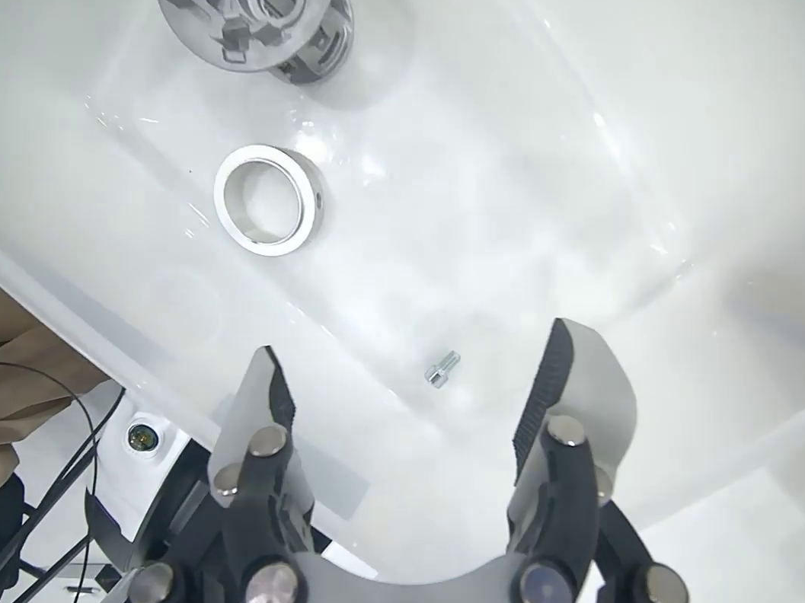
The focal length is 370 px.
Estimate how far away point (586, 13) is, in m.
0.14
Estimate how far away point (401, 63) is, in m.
0.16
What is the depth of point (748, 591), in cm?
28.4
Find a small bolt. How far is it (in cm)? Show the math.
Position in the image: (442, 366)
Edge pixels: (430, 383), (459, 354)
Size in the image = sqrt((459 - 430)^2 + (383 - 354)^2) = 41 px
Physical size: about 2.4 cm
Distance = focal length * physical size / size in the image = 370 * 2.4 / 41 = 21.7 cm
